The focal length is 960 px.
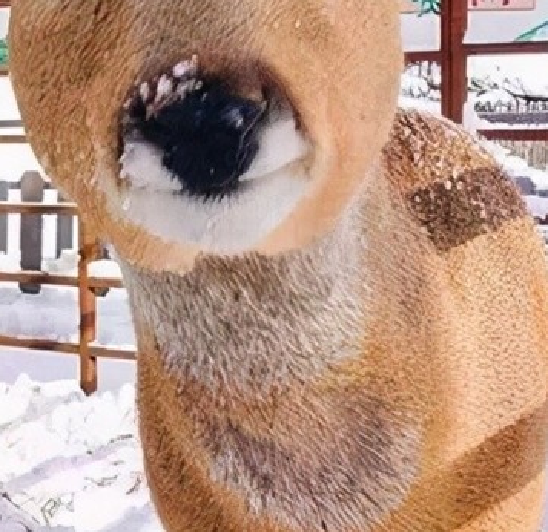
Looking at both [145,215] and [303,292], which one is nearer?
[145,215]

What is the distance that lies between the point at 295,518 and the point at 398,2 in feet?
2.27

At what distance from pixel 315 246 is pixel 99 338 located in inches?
155

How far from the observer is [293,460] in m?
1.27

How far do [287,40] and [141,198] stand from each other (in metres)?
0.23

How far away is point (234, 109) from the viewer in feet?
2.96

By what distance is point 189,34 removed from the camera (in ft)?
3.12

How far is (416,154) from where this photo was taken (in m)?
1.68

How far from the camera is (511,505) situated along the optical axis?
150 centimetres

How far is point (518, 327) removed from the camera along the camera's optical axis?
63.9 inches

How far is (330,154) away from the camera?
1.03m

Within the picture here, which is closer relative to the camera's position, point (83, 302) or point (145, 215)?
point (145, 215)

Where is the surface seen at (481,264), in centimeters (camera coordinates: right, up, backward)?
(34, 1, -160)

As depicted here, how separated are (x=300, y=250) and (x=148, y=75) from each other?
35cm

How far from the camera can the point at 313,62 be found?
1.02 metres

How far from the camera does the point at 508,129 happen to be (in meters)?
3.88

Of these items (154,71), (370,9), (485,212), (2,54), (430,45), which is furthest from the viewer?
(2,54)

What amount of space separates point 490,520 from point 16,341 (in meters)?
3.60

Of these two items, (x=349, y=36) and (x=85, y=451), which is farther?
(x=85, y=451)

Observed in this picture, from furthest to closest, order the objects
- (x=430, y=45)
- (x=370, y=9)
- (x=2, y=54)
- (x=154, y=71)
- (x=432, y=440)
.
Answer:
(x=2, y=54) → (x=430, y=45) → (x=432, y=440) → (x=370, y=9) → (x=154, y=71)

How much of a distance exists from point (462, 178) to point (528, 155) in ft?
10.3

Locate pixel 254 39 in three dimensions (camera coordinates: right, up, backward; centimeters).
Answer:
(-2, 23, -97)

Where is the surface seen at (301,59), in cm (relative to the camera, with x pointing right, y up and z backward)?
(3, 22, -101)
